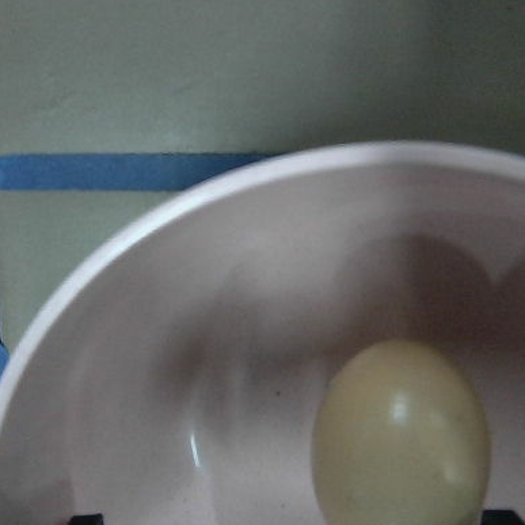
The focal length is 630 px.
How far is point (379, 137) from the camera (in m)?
0.159
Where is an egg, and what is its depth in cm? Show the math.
Position in the image: (400, 434)
Opposite edges: (312, 456), (489, 456)
Apparent span = 489 - 312 = 177 px
True span ~ 4.1 cm
Distance from the camera = focal length * true span / apparent span = 630 * 4.1 / 177 = 14.6 cm
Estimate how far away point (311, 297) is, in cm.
16.4
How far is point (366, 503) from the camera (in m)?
0.146
